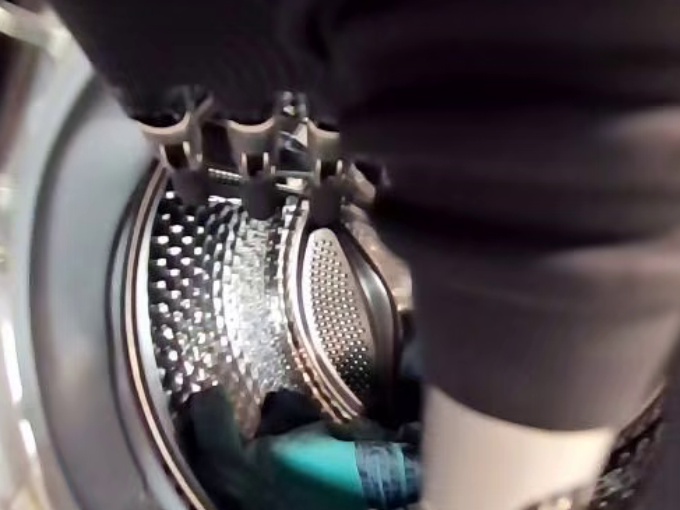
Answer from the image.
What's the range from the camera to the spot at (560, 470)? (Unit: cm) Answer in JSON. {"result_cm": 6.5}
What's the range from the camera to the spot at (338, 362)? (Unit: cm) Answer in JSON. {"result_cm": 67.1}
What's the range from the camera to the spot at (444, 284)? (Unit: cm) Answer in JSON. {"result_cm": 6.2}
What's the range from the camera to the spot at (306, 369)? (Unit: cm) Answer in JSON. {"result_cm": 61.9}
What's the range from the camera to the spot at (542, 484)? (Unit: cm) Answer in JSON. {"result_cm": 6.8}
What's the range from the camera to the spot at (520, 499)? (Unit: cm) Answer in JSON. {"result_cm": 7.0}
